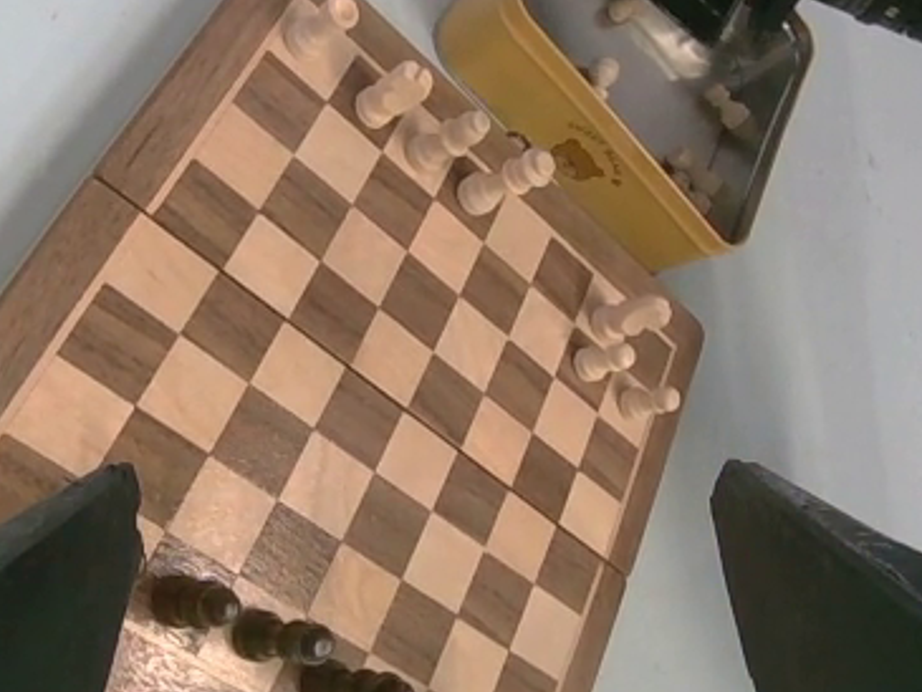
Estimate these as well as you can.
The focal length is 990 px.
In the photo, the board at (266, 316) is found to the left of the gripper.
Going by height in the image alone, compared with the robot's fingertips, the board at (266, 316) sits higher.
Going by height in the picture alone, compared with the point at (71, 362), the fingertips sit lower.
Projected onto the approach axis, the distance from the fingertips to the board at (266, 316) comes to 15.7 cm.
